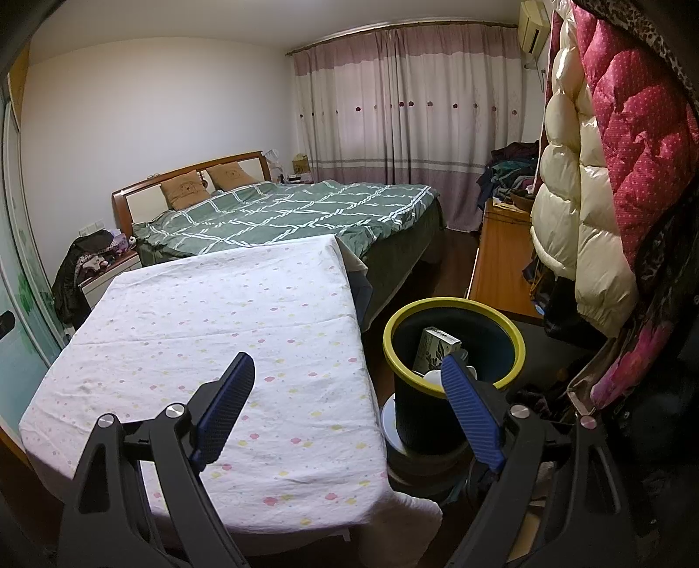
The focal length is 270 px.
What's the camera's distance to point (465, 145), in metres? About 2.37 m
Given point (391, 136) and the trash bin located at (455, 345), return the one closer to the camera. The trash bin located at (455, 345)
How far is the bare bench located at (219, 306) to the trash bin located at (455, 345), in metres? About 0.42 m
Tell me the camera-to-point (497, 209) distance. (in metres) About 1.53 m
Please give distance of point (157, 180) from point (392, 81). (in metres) About 2.70 m
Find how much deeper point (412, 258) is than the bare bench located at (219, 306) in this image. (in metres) About 1.20 m
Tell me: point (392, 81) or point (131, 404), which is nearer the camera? Point (131, 404)
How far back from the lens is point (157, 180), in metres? About 1.92 m
